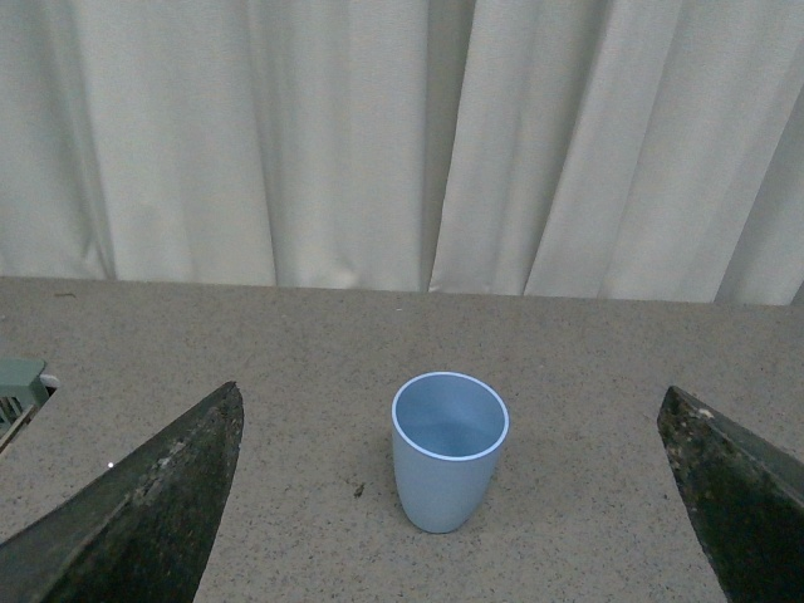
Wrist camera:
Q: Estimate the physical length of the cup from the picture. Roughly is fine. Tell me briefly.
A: A ruler laid along the cup would read about 0.11 m.
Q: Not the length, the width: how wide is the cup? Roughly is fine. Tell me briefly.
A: The real-world width of the cup is close to 0.07 m.
